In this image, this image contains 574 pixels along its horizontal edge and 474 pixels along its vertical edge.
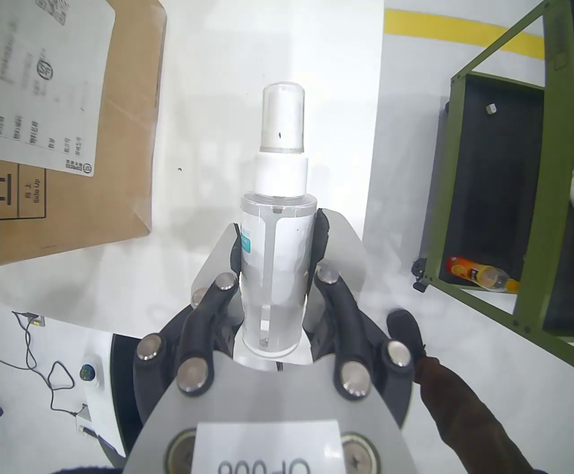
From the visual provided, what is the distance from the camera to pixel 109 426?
59.0 centimetres

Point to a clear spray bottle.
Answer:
[280, 174]

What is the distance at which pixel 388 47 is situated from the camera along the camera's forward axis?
2.411ft

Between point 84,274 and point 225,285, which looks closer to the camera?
point 225,285

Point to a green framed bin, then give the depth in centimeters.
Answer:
[494, 202], 63.6 centimeters

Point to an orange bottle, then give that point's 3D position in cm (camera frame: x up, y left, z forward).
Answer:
(482, 273), at (-11.7, -57.1, 55.8)

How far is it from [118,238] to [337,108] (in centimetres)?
23.5

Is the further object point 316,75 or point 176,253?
point 176,253

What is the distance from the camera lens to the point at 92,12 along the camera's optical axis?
127mm

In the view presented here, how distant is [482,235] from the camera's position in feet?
2.14

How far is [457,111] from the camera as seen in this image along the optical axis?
24.68 inches

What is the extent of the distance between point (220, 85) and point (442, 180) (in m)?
0.76

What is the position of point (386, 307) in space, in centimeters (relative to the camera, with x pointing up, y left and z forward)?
(-30.0, -42.6, 82.6)

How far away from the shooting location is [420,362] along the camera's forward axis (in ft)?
2.35

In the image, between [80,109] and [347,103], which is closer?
[80,109]

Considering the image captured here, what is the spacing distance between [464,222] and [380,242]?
0.27 metres

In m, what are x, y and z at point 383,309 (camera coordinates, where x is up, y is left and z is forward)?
(-0.306, -0.413, 0.828)

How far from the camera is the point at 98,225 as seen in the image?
0.547 feet

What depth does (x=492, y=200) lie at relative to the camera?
25.04 inches

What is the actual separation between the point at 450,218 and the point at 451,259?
13.1 cm
